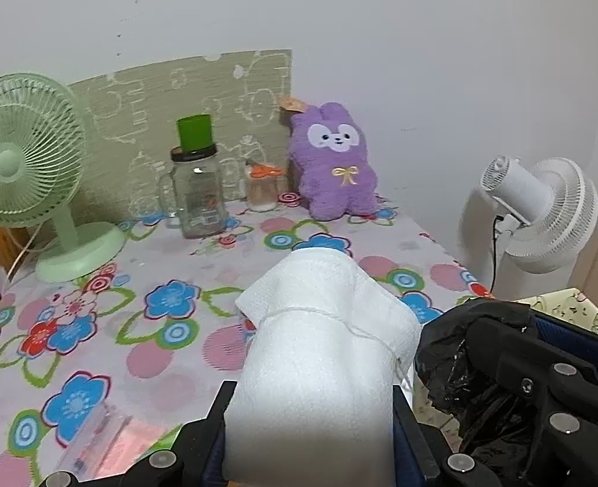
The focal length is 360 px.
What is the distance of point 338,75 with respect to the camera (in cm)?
64.5

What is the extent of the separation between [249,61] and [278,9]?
11.4 centimetres

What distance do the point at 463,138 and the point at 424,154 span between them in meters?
0.12

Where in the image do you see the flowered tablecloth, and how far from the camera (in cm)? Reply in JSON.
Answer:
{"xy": [164, 345], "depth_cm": 35.9}

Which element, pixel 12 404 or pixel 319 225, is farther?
pixel 319 225

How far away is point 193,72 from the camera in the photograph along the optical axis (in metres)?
0.58

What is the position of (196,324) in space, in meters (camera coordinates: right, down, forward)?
(-0.116, 0.089, 0.387)

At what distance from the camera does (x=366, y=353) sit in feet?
0.35

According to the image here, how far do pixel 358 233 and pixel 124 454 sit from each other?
0.45 m

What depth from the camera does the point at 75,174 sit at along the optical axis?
16.50 inches

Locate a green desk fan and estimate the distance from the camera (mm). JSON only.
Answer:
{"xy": [22, 164], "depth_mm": 351}

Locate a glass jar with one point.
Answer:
[198,198]

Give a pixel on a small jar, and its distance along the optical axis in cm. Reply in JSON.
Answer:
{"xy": [261, 186], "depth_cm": 61.3}

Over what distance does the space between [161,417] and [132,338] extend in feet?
0.40

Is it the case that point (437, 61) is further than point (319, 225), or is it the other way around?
point (437, 61)

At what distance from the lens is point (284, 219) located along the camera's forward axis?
0.61 meters

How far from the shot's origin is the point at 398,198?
2.650ft

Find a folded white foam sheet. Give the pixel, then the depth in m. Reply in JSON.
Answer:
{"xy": [316, 369], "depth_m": 0.095}

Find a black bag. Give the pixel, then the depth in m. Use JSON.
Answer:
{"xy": [451, 363], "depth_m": 0.136}

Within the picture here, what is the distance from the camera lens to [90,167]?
593mm

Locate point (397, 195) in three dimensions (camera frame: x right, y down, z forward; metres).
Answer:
(0.222, -0.112, 0.803)

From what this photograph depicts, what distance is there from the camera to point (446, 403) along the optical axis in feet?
0.44
